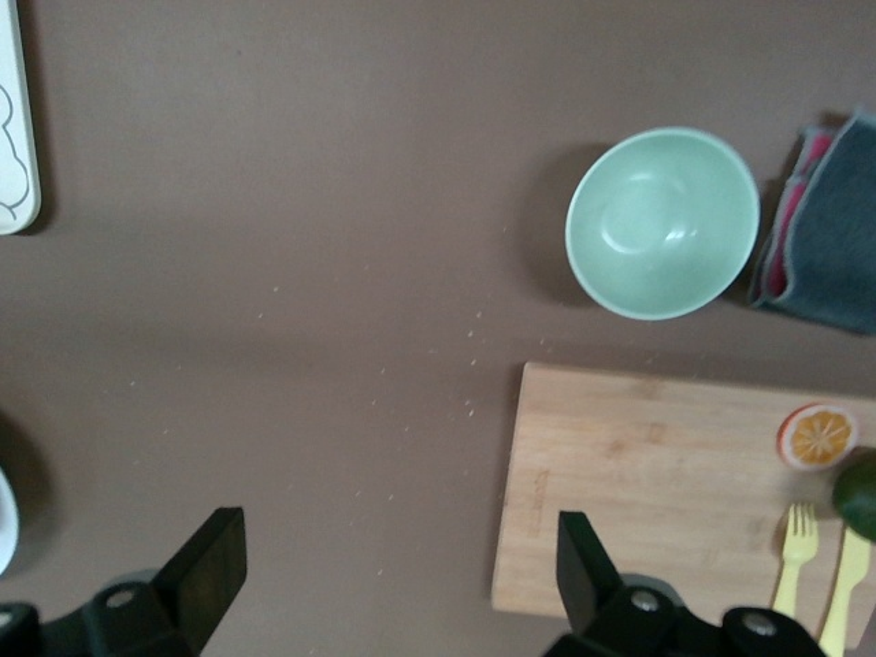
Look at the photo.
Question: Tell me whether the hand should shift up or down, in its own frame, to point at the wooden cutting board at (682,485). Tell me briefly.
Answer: It's down in the gripper's frame.

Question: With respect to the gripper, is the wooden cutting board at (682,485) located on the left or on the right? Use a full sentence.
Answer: With the gripper as reference, the wooden cutting board sits to the right.

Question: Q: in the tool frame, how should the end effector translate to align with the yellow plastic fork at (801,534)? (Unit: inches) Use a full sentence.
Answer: Aiming the tool tip at the yellow plastic fork at (801,534) without moving forward requires 12.1 inches to the right and 5.4 inches down.

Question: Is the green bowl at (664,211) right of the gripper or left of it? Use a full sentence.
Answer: The side of the gripper that the green bowl is on is the right.

